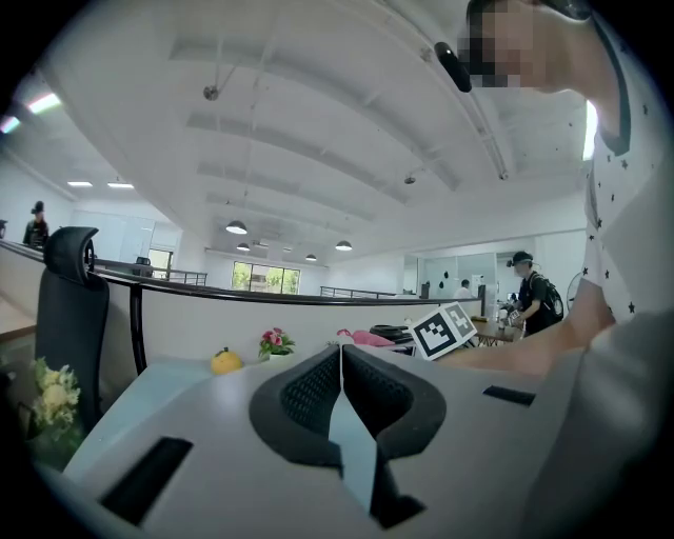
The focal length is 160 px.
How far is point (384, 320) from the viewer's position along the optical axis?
839 mm

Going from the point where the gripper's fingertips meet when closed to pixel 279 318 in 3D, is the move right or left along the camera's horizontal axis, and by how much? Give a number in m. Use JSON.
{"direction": "left", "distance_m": 0.226}

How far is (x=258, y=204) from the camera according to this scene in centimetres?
435.6

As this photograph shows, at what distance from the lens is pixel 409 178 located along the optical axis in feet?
7.564

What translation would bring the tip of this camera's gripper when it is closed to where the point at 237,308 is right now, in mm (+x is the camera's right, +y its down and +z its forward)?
(-358, 94, 383)

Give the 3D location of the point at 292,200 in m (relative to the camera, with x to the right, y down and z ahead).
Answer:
(-1.304, -1.910, 4.285)

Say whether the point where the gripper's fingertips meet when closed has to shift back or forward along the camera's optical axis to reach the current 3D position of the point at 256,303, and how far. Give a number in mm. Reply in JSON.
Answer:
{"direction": "forward", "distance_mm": 418}

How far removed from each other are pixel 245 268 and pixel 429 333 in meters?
6.068

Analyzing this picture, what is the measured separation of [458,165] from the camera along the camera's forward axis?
244.3cm

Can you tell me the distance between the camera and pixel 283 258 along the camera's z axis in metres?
5.712

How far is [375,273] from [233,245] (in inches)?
202.68

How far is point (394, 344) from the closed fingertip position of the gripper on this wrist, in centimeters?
25.4

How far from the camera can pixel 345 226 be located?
5.749 metres

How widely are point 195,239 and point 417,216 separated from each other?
672.1 centimetres

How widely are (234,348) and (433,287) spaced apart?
5651mm

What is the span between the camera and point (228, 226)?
3.101 metres

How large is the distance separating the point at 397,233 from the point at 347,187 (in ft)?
6.511

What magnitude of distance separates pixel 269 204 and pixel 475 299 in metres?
5.351

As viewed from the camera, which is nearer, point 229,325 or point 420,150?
point 229,325

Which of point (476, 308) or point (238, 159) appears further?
point (238, 159)

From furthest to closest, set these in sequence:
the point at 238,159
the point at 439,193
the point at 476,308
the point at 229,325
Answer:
1. the point at 439,193
2. the point at 238,159
3. the point at 476,308
4. the point at 229,325

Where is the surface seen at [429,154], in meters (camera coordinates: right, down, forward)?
(1.748, -2.157, 2.414)

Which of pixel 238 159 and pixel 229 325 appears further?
pixel 238 159

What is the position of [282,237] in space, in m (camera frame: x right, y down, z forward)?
(-2.098, -1.129, 5.846)

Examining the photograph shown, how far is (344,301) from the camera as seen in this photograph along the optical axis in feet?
2.409

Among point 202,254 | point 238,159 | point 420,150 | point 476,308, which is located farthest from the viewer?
point 202,254

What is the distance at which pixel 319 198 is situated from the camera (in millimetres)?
4333
